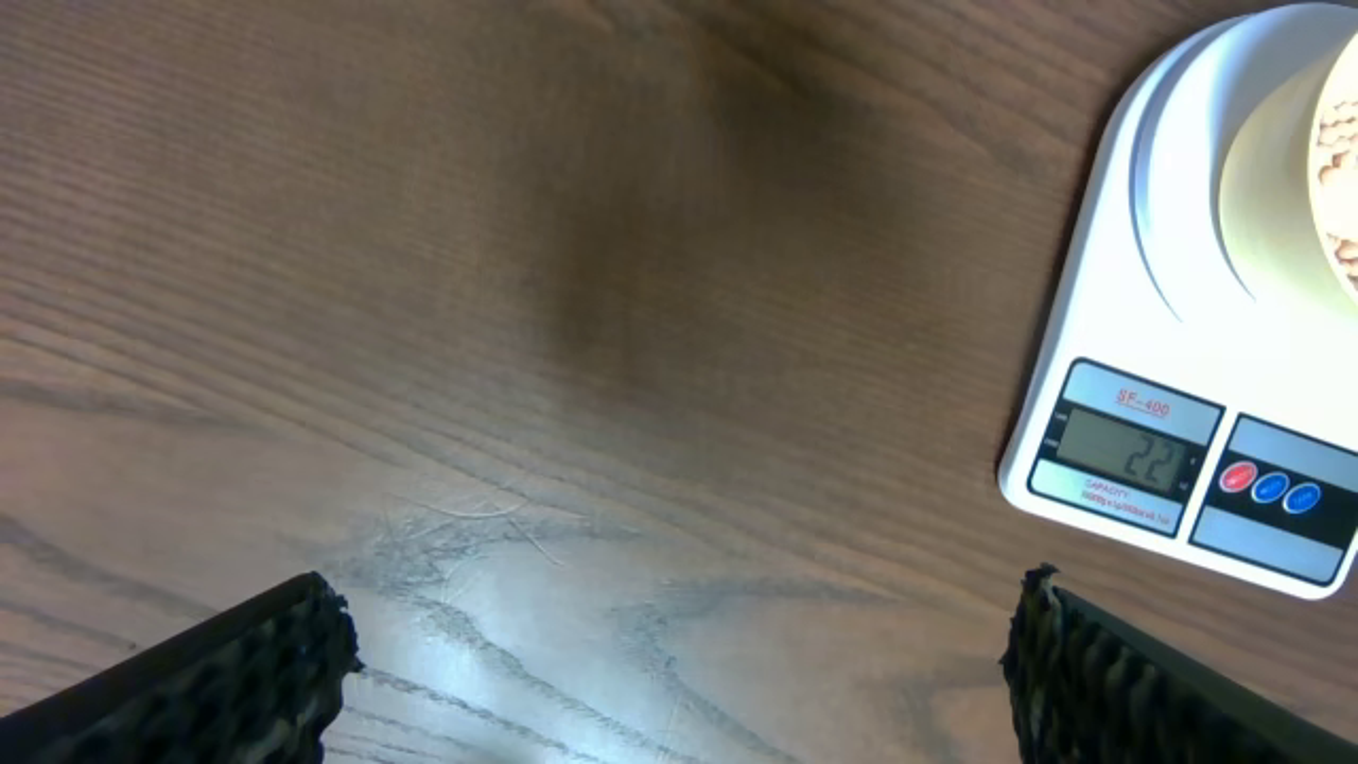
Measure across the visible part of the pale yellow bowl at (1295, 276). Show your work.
Actual size ≈ 7.9 cm
Opposite edges: (1287, 81), (1287, 313)
Apparent size = 313 - 81 = 232 px
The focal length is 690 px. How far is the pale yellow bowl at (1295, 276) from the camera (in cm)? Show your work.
Depth = focal length * actual size / apparent size = 690 * 7.9 / 232 = 23.5 cm
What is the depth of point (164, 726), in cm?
6.4
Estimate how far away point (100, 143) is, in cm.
24.2
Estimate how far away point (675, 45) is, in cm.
26.6
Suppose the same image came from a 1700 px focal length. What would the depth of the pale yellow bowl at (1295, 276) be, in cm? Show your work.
Depth = focal length * actual size / apparent size = 1700 * 7.9 / 232 = 57.9 cm
